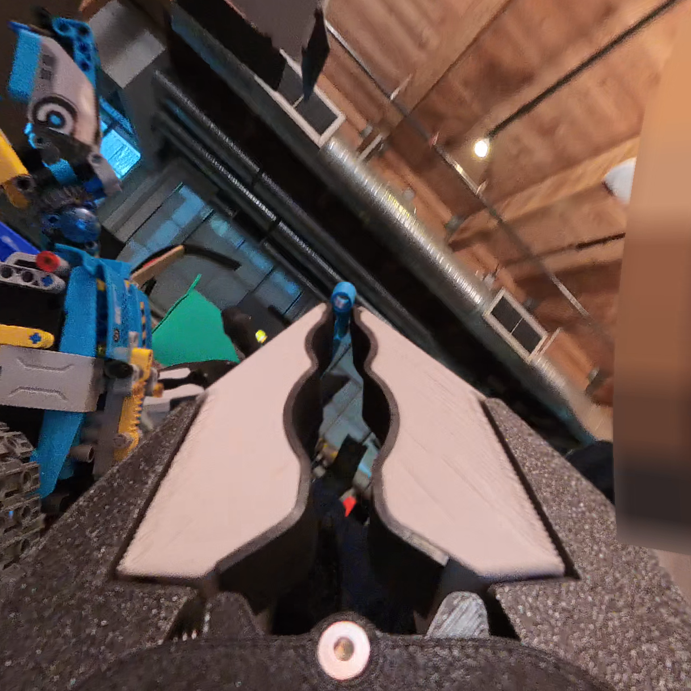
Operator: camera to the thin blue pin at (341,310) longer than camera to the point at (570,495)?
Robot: Yes.
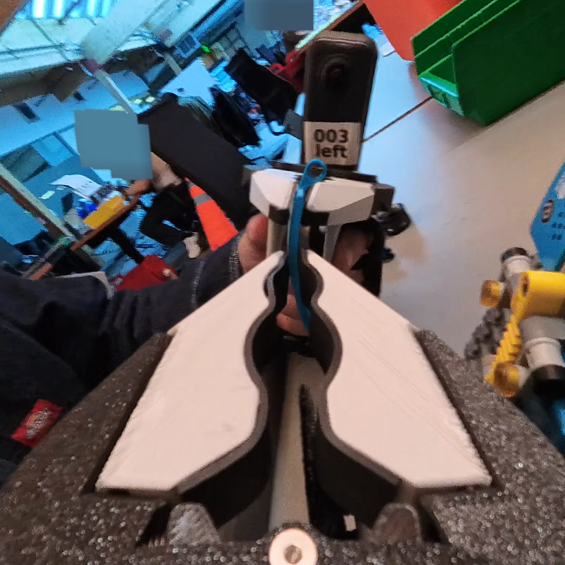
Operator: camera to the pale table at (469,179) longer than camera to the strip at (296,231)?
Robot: Yes.
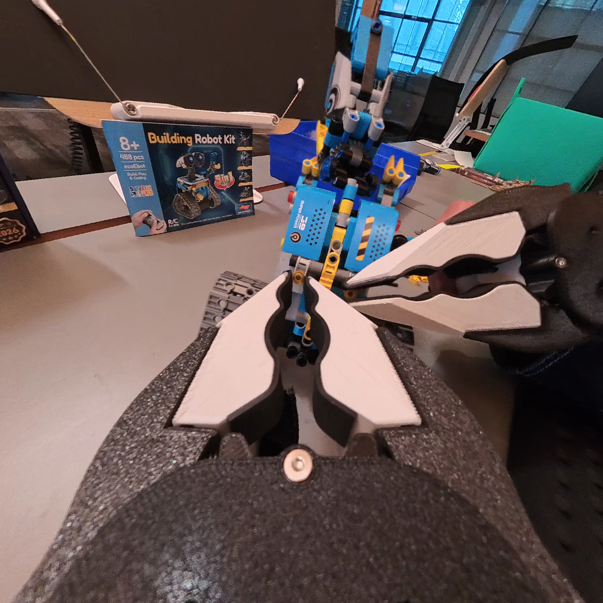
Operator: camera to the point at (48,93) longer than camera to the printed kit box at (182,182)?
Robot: No.
